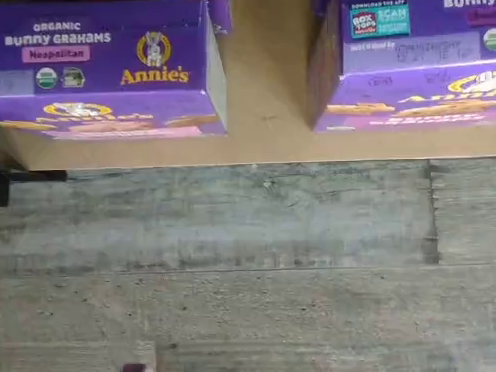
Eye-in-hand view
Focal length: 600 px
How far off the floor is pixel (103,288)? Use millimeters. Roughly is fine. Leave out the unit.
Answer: 0
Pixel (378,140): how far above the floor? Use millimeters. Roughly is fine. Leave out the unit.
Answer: 68
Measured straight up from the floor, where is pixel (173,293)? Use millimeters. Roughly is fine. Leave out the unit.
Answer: 0
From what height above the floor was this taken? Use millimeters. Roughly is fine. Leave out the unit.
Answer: 532
